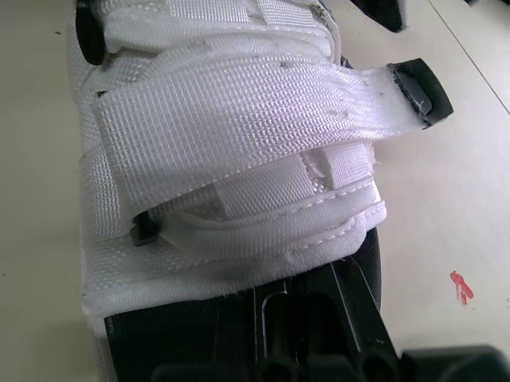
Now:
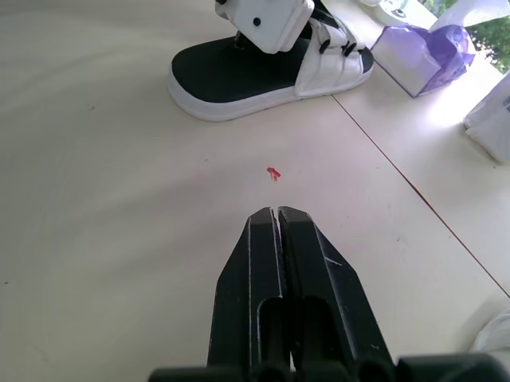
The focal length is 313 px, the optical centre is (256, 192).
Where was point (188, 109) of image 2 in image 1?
hidden
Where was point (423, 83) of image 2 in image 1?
out of view
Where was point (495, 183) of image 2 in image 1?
out of view
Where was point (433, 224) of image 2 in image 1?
out of view
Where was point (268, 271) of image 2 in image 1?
on the gripper
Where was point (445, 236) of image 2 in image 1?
out of view
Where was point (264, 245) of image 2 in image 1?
on the gripper
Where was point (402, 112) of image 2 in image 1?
out of view
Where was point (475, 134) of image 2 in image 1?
out of view
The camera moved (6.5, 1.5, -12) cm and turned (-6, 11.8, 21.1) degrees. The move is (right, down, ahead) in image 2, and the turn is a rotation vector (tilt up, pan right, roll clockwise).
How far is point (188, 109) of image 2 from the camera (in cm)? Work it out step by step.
Same point in image 1: hidden, so can't triangulate
Estimated depth: about 25.2 cm
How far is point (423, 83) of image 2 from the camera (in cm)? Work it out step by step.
Same point in image 1: out of view, so can't triangulate
Estimated depth: about 38.7 cm
